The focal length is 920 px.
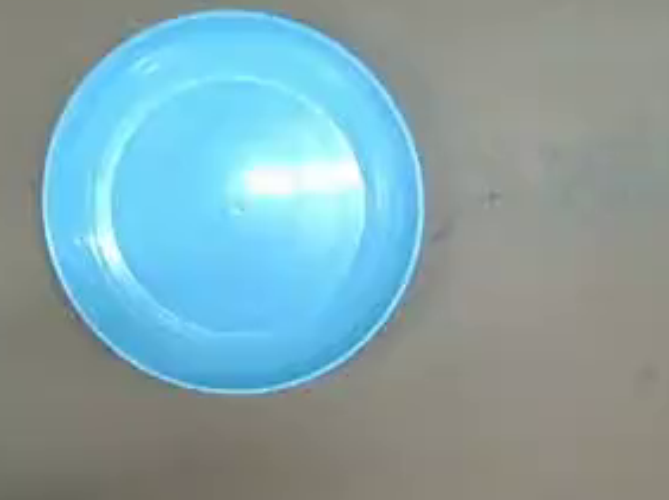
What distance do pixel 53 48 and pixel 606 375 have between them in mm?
353

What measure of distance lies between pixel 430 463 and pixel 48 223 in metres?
0.248

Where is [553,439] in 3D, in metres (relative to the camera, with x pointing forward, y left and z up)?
(0.522, -0.128, -0.110)

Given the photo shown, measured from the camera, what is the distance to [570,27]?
1.686 feet

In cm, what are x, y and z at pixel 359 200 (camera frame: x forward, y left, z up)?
(50.8, -1.4, 2.6)

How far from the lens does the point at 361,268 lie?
0.505m

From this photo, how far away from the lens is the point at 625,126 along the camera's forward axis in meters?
0.517

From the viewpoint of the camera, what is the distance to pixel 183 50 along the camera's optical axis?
493mm

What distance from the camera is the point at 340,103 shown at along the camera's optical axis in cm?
50.2

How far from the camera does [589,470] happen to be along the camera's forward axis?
0.523 m

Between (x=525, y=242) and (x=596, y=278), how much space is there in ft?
0.151

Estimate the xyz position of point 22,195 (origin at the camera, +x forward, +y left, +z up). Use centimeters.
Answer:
(50.7, 16.8, 2.8)

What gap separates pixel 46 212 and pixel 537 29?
0.279 metres

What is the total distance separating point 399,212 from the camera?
0.500m

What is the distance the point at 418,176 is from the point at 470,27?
0.294ft

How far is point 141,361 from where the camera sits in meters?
0.494

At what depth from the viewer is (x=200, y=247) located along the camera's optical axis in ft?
1.665

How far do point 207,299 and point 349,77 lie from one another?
5.56 inches
